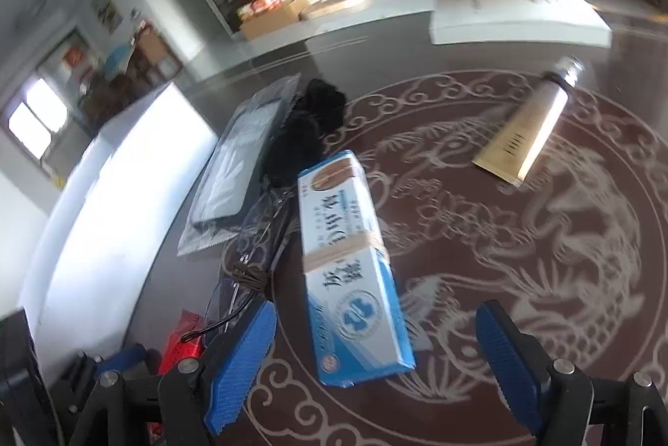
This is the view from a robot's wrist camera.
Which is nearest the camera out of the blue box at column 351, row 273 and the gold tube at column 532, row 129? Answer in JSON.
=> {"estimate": "blue box"}
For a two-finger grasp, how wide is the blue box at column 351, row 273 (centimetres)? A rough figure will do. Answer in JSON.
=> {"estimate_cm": 6}
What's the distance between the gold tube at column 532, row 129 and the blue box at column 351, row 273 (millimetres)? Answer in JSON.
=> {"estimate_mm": 188}
